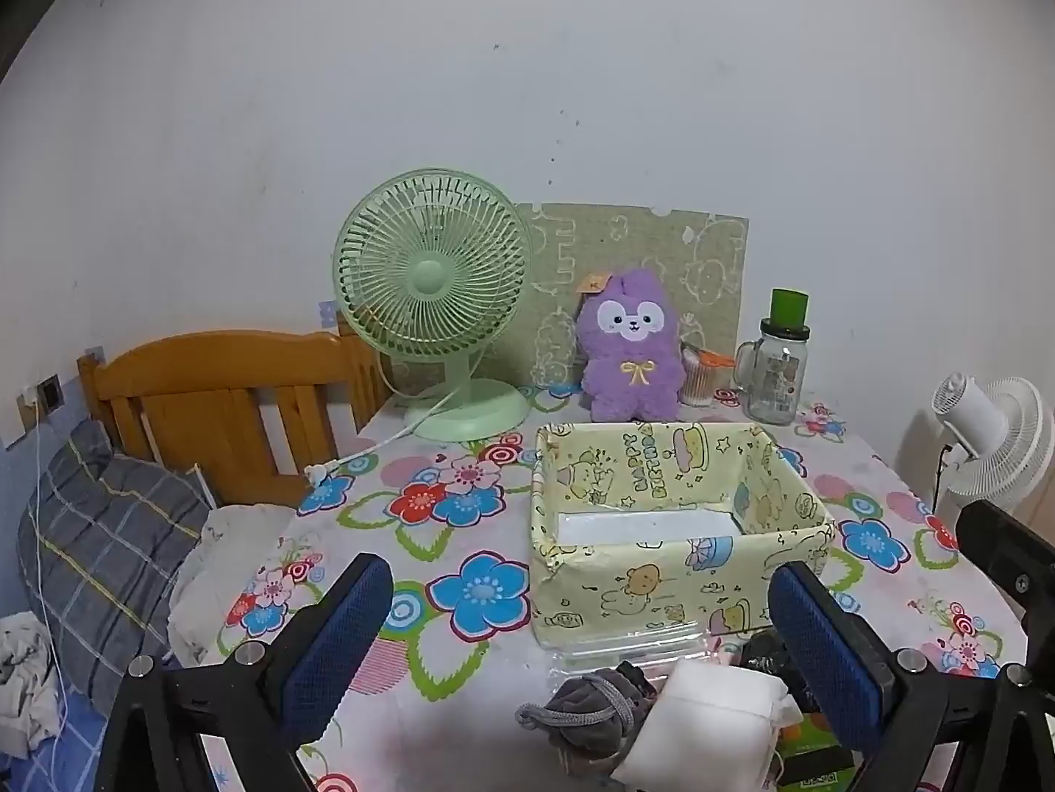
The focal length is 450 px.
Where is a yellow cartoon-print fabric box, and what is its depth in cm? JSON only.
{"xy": [656, 466], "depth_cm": 38.8}
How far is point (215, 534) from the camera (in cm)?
51.2
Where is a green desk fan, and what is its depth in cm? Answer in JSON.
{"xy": [432, 257], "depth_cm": 41.0}
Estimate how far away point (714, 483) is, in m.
0.399
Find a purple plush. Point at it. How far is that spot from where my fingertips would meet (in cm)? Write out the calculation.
Where the fingertips would meet: at (577, 545), depth: about 13.1 cm
Purple plush: at (628, 333), depth: about 58.0 cm
Ahead = object depth - fingertip depth = 58.0 - 13.1 = 44.9 cm
Right of the fingertips: about 6.6 cm
Down from the fingertips: about -15.7 cm
Distance = sqrt(ahead^2 + right^2 + down^2) = sqrt(44.9^2 + 6.6^2 + (-15.7)^2) = 48.0 cm
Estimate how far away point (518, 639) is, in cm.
29.3
